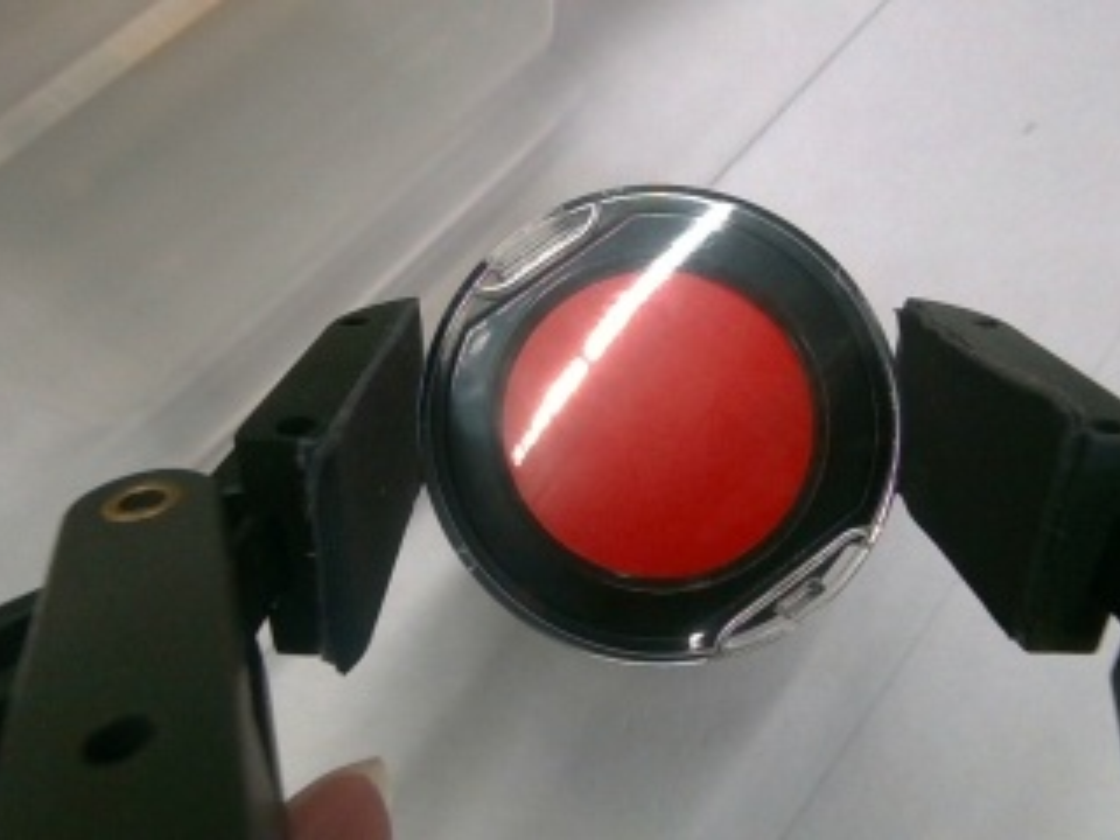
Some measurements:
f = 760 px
<question>How broad is the round red-centred disc?</question>
<answer>approximately 3.6cm</answer>
